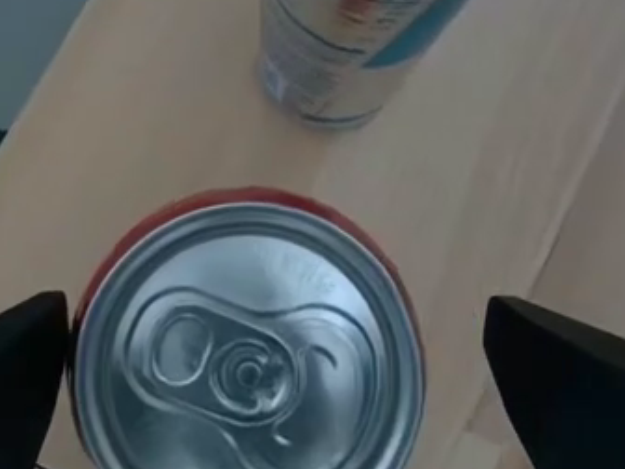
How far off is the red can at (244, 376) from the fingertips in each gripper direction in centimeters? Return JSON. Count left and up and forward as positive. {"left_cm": 0.9, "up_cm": -0.2, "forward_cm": -1.2}
